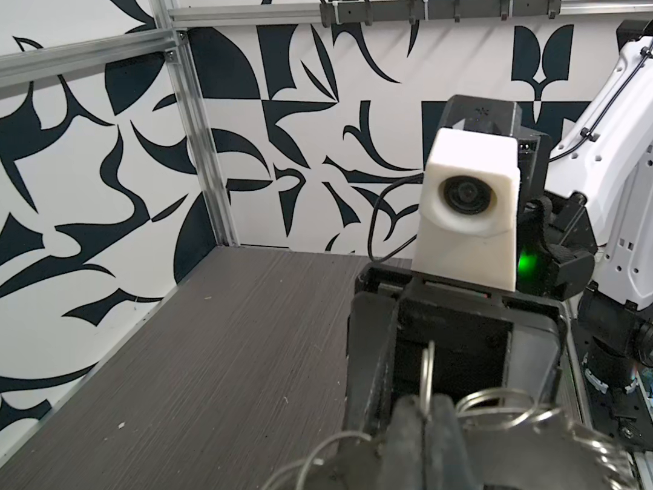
- Estimate, in the real 3D scene, the distance from pixel (504,82) to pixel (224,133).
1) 0.586 m
2) 0.395 m
3) 1.290 m
4) 0.870 m
- 1
- What's the camera-distance offset of pixel (224,133) beyond pixel (28,41)?
1) 0.174 m
2) 0.290 m
- 2
- How far from the camera would you say pixel (380,349) is?
1) 0.366 m
2) 0.170 m
3) 0.079 m
- 2
- From this vantage point, how far off is pixel (387,139)?
1) 0.495 m
2) 1.248 m
3) 0.786 m
- 3
- Guess how far pixel (504,82) is from the lens.
1) 0.931 m
2) 0.650 m
3) 0.453 m
- 2
